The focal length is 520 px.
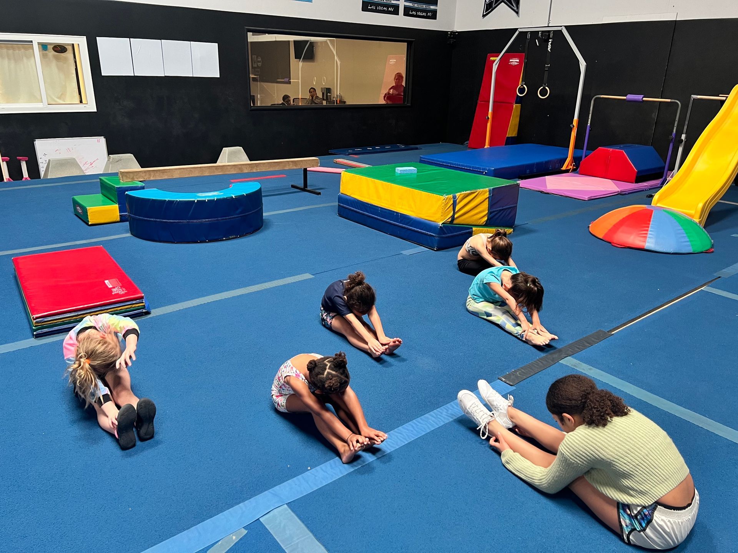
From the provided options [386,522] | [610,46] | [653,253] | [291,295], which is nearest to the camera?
[386,522]

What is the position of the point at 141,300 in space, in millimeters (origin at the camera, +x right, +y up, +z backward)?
(-1847, -192, -4234)

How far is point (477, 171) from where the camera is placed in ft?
30.3

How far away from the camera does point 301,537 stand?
7.61 ft

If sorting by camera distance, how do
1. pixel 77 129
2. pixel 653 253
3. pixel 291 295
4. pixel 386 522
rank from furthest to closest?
pixel 77 129, pixel 653 253, pixel 291 295, pixel 386 522

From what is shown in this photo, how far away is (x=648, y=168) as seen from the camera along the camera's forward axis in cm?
1020

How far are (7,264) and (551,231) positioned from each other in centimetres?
644

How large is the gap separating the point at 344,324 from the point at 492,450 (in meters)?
1.54

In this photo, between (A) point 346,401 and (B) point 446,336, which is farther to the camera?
(B) point 446,336

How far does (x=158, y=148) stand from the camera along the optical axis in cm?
1027

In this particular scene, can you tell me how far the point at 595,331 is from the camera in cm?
431

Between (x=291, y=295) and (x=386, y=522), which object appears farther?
(x=291, y=295)

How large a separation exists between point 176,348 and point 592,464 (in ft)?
9.44

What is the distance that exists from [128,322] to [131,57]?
26.8 ft

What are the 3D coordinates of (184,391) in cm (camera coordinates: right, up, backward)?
(-118, -74, -334)

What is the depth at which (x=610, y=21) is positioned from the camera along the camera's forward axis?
37.5 ft

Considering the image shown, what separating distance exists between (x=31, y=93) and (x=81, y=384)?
8.28 m

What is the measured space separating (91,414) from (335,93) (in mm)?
12468

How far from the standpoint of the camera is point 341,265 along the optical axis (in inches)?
220

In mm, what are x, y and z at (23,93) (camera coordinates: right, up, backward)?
(-5865, 3117, -8867)

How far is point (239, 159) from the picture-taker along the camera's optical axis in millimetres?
11086

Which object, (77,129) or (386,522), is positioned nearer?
(386,522)

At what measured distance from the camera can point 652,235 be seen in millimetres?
6363
